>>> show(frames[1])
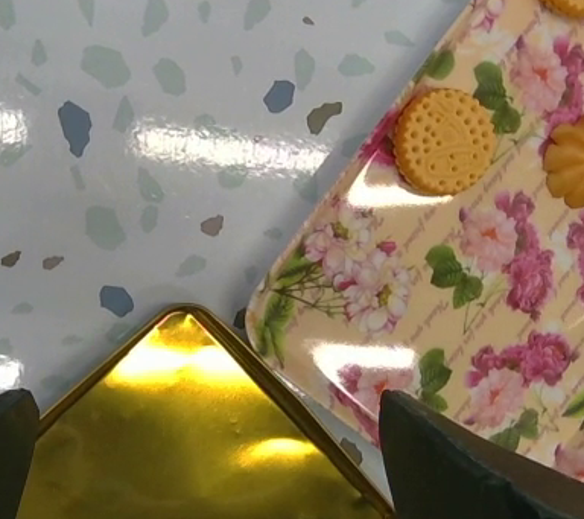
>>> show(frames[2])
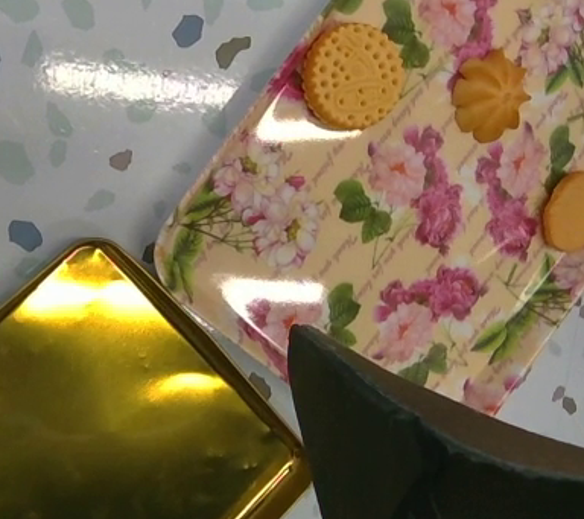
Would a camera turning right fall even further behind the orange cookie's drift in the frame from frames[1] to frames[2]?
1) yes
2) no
1)
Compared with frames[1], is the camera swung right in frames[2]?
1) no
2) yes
2)
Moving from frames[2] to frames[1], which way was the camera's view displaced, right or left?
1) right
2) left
2)
